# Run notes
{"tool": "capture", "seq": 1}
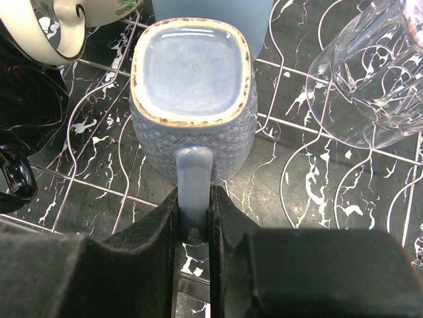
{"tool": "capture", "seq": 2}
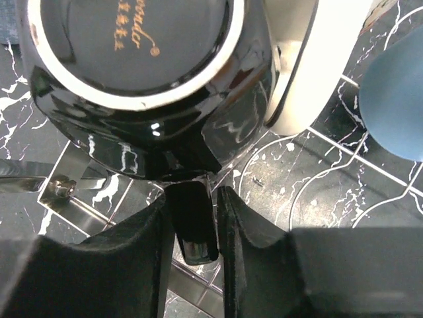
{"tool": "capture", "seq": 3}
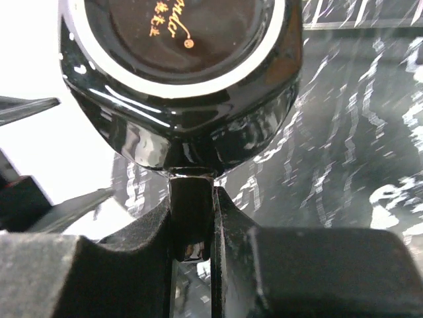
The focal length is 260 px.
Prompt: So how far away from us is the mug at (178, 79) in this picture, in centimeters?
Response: Roughly 7.6 cm.

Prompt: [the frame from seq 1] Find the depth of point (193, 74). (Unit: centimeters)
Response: Roughly 9.3 cm.

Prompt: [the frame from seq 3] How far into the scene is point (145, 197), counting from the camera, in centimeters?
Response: Roughly 52.7 cm.

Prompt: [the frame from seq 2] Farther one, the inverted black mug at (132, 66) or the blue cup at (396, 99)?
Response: The blue cup.

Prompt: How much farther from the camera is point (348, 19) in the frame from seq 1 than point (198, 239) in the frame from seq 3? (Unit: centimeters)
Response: 14.4 cm.

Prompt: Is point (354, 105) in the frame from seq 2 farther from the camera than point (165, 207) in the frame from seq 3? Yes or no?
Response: Yes.

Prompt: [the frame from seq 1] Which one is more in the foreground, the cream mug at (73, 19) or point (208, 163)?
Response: Point (208, 163).

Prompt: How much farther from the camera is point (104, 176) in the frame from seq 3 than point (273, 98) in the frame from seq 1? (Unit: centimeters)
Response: 45.2 cm.

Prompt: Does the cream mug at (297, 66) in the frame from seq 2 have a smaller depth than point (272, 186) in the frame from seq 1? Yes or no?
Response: Yes.

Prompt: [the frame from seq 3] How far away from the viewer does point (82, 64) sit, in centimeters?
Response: Roughly 7.6 cm.

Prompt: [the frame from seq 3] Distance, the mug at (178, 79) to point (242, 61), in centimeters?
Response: Roughly 2.0 cm.

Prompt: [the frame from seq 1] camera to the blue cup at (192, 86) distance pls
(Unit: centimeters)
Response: Roughly 9.2 cm.

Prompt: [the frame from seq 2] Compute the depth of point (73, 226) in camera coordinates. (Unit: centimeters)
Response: Roughly 21.6 cm.

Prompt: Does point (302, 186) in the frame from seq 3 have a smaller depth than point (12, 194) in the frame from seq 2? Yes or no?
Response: No.

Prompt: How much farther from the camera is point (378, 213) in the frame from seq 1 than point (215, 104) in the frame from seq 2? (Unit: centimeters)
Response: 14.9 cm.

